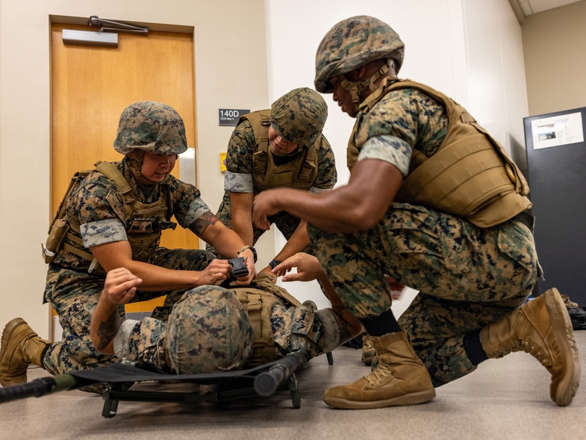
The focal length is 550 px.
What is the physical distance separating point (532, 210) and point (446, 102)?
406 cm

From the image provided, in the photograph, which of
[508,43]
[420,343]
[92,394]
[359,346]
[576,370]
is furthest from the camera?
[508,43]

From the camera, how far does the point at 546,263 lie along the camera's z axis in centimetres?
520

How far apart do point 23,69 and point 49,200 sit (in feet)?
2.84

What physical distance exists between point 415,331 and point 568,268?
3939mm

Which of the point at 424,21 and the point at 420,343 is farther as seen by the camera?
the point at 424,21

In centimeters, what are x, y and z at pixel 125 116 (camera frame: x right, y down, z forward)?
(-67, -41, 217)

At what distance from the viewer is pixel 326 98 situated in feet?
13.1

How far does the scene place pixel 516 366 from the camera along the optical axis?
8.07 feet

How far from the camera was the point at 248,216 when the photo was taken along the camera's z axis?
9.26 ft

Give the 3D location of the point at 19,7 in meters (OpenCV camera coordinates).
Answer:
(-1.78, -1.39, 3.57)

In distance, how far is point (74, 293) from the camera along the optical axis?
2.28m

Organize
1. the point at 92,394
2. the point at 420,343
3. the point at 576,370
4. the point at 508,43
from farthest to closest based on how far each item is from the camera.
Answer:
1. the point at 508,43
2. the point at 92,394
3. the point at 420,343
4. the point at 576,370

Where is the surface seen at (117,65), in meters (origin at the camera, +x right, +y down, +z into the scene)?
(-1.21, -1.07, 3.78)

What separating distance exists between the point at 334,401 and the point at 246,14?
3.09m

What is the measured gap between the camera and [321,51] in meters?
1.82

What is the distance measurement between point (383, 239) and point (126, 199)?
108 centimetres

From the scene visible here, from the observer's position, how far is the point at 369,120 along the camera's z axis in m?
1.53

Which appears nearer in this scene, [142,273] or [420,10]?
[142,273]

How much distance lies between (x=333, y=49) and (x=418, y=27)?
249 centimetres

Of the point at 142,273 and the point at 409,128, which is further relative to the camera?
the point at 142,273

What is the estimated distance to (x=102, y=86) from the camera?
375cm

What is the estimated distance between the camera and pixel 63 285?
2294 mm
